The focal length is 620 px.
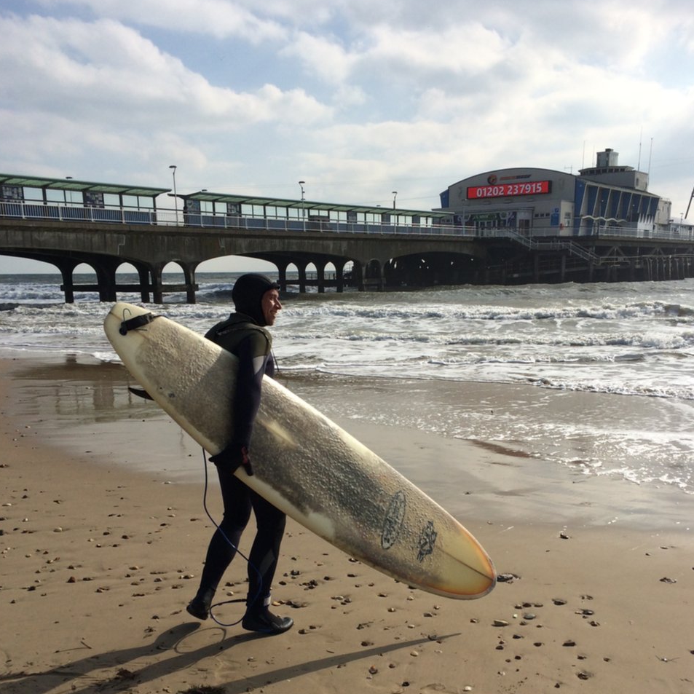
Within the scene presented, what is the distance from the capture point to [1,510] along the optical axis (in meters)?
4.31

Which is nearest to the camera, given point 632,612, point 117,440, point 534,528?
point 632,612

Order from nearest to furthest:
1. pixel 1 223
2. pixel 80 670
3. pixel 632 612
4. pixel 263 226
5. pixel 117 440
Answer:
pixel 80 670 < pixel 632 612 < pixel 117 440 < pixel 1 223 < pixel 263 226

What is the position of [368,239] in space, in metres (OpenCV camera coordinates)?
(1.28, -6.57, 37.51)

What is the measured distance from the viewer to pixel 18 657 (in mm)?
2528

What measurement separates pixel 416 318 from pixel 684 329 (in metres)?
8.98

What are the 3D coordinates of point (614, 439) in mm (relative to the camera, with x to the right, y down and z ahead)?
(2809, 971, 6482)

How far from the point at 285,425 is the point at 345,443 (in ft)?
1.08

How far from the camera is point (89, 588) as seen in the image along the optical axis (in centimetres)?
316

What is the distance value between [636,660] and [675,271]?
65427 millimetres

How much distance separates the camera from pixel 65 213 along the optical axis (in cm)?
2525

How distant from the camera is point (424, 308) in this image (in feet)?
86.9

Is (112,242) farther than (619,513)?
Yes

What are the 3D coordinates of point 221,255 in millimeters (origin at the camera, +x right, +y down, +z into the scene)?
(-6227, -4563, 30579)

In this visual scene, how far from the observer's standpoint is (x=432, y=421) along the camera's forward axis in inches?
292

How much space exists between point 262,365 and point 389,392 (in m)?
6.76

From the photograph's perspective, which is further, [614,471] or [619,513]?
[614,471]

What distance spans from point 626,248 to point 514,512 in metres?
55.7

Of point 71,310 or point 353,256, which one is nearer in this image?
point 71,310

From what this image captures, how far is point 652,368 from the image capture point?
11223mm

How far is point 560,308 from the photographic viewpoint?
26.4 m

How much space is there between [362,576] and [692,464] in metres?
3.76

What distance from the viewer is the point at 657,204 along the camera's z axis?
67309 mm
